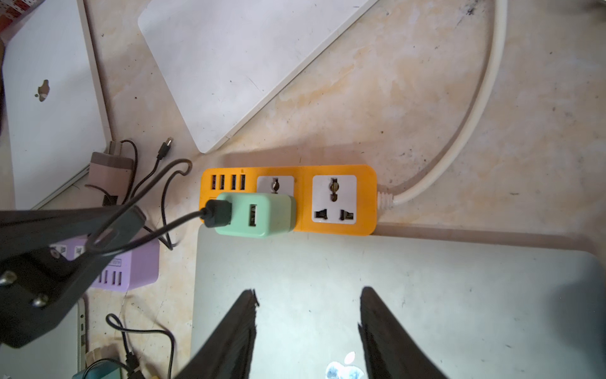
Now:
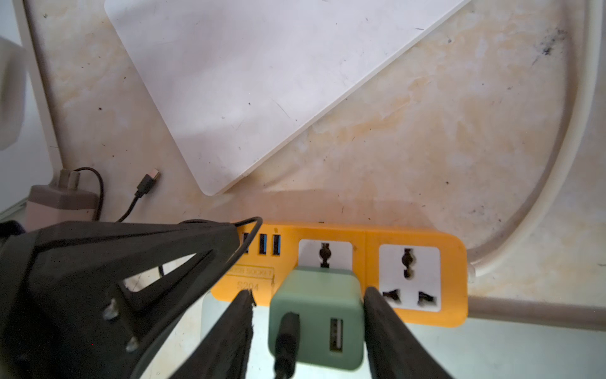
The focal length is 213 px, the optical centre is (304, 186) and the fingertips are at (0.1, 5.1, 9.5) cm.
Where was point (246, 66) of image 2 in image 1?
[229, 54]
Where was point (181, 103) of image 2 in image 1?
[186, 86]
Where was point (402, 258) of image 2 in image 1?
[329, 185]
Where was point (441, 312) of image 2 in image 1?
[355, 224]
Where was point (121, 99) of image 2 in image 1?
[149, 89]
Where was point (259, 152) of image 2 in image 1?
[237, 117]
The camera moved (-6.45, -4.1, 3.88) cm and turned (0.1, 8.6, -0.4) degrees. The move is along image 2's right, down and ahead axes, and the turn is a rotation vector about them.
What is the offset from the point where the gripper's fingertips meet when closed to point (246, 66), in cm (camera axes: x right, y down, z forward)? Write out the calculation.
Same point in image 1: (229, 54)
Lens distortion: small
Without the rotation = (229, 54) rotated by (-0.1, -8.6, 0.4) degrees = (192, 45)
Shift in x = 192 − 246 = -54 px
Pixels from centre = 192 − 304 = -112 px
Depth = (focal length × move right − pixels from centre × move ahead) ÷ shift = (213 × (-6.45) − (-112) × 3.88) ÷ (-54) = (-1373.85 − (-434.56)) ÷ (-54) = -939.29 ÷ (-54) = 17.4 cm
Right of the camera ≈ -4.7 cm
Down from the camera ≈ -9.2 cm
Offset = (right, down, depth) − fingertips = (-4.7, -9.2, 17.4) − (0.1, 5.1, 9.5) = (-4.8, -14.3, 7.9) cm
Between the fingers? no
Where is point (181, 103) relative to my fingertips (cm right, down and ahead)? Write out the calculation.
Same point in image 1: (186, 86)
Lens distortion: small
Without the rotation = (186, 86) rotated by (-0.1, -8.6, 0.4) degrees = (141, 75)
Shift in x = 141 − 181 = -40 px
Pixels from centre = 141 − 304 = -163 px
Depth = (focal length × move right − pixels from centre × move ahead) ÷ shift = (213 × (-6.45) − (-163) × 3.88) ÷ (-40) = (-1373.85 − (-632.44)) ÷ (-40) = -741.41 ÷ (-40) = 18.5 cm
Right of the camera ≈ -10.7 cm
Down from the camera ≈ -6.7 cm
Offset = (right, down, depth) − fingertips = (-10.7, -6.7, 18.5) − (0.1, 5.1, 9.5) = (-10.8, -11.8, 9.0) cm
Between the fingers? no
